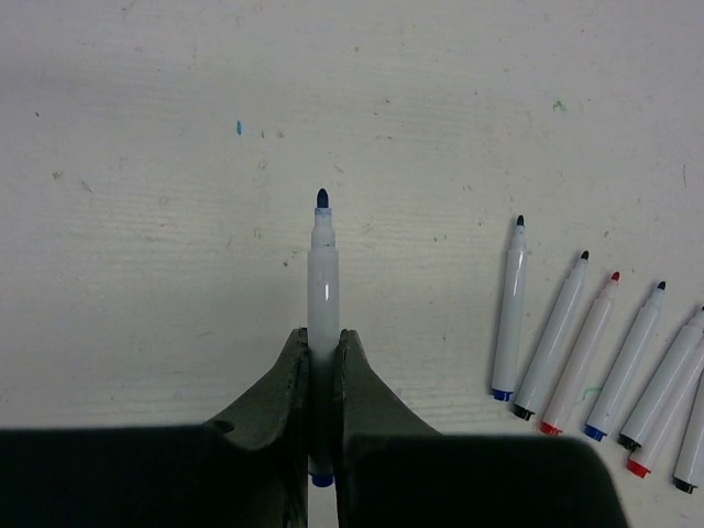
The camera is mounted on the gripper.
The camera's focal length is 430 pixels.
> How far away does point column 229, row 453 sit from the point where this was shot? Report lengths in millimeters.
37 millimeters
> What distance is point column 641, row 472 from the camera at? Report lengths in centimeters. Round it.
21 centimeters
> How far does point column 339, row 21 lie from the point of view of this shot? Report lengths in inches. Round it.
8 inches
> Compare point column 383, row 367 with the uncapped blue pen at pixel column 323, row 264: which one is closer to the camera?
the uncapped blue pen at pixel column 323, row 264
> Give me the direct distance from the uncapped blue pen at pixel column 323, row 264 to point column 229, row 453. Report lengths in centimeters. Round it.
9 centimeters
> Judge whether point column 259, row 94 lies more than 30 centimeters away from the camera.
no
